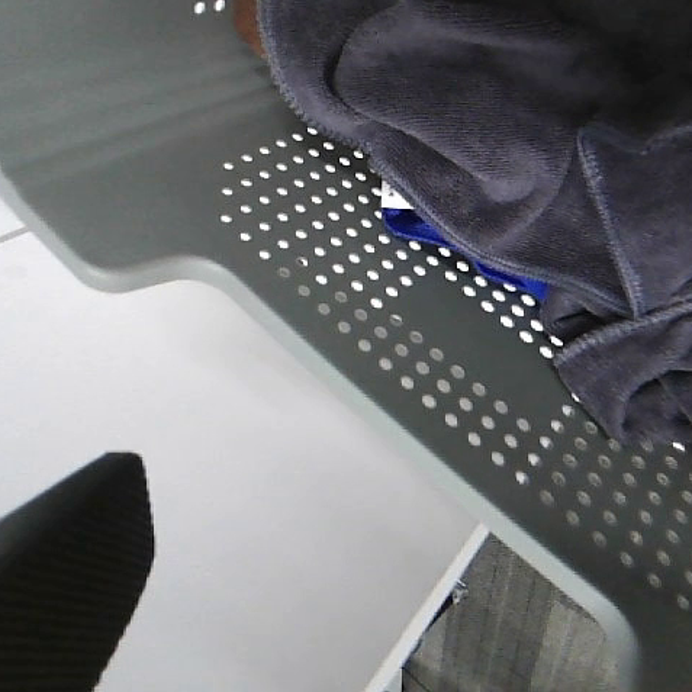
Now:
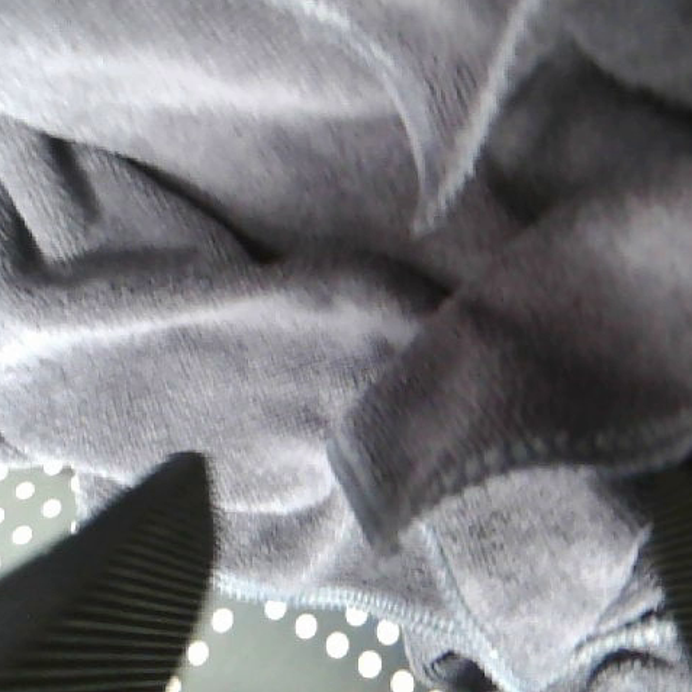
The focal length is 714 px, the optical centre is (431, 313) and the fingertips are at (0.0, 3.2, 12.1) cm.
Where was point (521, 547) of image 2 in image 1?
[668, 219]
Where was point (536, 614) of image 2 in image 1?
[669, 255]
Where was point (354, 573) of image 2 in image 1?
[522, 252]
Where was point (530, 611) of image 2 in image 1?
[666, 253]
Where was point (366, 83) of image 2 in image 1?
out of view
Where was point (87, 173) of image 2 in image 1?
out of view
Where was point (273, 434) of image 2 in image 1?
[515, 141]
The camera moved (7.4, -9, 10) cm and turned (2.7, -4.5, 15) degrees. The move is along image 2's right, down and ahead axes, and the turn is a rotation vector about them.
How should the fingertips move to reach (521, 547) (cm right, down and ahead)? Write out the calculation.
Same point in image 1: (668, 219)
Lens distortion: small
Without the rotation = (668, 219) rotated by (-2.7, 4.5, -15) degrees = (700, 184)
Parallax in y = 184 - 547 = -363 px
Pixels from centre = 184 - 313 = -129 px
Depth = (focal length · move down - pixels from centre · move ahead) / parallax = (714 · (-9) - (-129) · 10) / (-363) = (-6426 - (-1290)) / (-363) = -5136 / (-363) = 14.1 cm
Right of the camera = (x - centre x) · depth / focal length = (521 - 431) · 14.1 / 714 = 1.8 cm
Down from the camera = (y - centre y) · depth / focal length = (547 - 313) · 14.1 / 714 = 4.6 cm
From the fingertips = (right, down, depth) - fingertips = (1.8, 4.6, 14.1) - (0.0, 3.2, 12.1) = (1.8, 1.4, 2.0) cm
Would closing now pinch that exact spot? no
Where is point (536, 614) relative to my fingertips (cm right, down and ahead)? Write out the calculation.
Same point in image 1: (669, 255)
Lens distortion: small
Without the rotation = (669, 255) rotated by (-2.7, 4.5, -15) degrees = (712, 219)
Parallax in y = 219 - 614 = -395 px
Pixels from centre = 219 - 313 = -94 px
Depth = (focal length · move down - pixels from centre · move ahead) / parallax = (714 · (-9) - (-94) · 10) / (-395) = (-6426 - (-940)) / (-395) = -5486 / (-395) = 13.9 cm
Right of the camera = (x - centre x) · depth / focal length = (536 - 431) · 13.9 / 714 = 2.0 cm
Down from the camera = (y - centre y) · depth / focal length = (614 - 313) · 13.9 / 714 = 5.9 cm
From the fingertips = (right, down, depth) - fingertips = (2.0, 5.9, 13.9) - (0.0, 3.2, 12.1) = (2.0, 2.7, 1.8) cm
Would closing now pinch that exact spot? no
